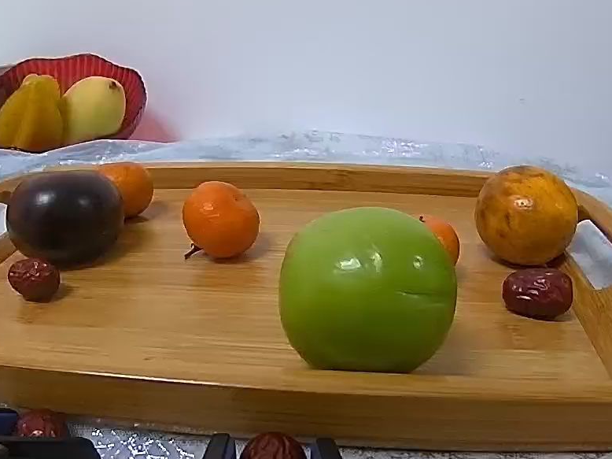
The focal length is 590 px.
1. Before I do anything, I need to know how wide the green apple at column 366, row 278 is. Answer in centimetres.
5.5cm
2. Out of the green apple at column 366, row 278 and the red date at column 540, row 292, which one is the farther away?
the red date
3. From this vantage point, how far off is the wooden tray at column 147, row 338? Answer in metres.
0.227m
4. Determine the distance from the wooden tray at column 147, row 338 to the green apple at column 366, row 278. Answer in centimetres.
9.9cm
